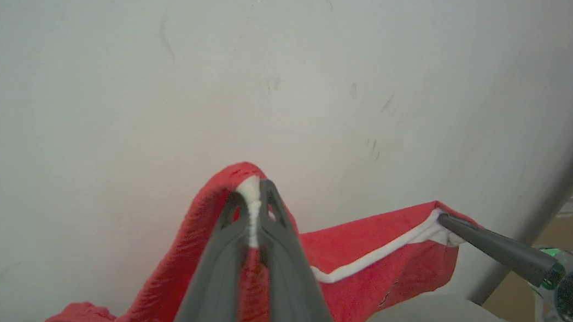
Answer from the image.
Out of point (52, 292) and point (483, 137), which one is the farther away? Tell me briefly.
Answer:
point (483, 137)
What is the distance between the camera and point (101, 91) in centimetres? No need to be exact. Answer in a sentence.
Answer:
It's roughly 20 cm from the lens.
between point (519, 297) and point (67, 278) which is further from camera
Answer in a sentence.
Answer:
I think point (519, 297).
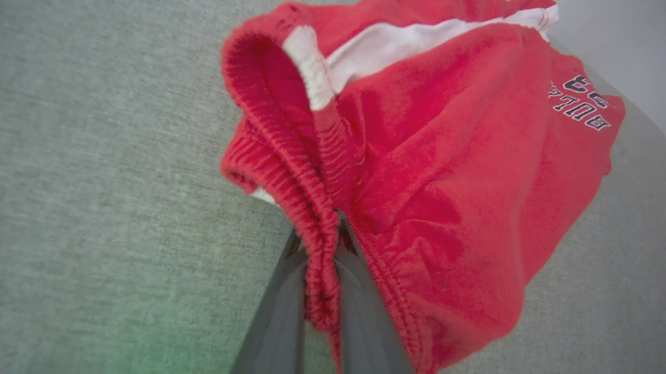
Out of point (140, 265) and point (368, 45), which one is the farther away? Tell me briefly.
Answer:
point (368, 45)
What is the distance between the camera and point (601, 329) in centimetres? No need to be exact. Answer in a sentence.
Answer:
It's roughly 15 cm from the lens.
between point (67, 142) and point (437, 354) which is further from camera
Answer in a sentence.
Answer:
I think point (437, 354).
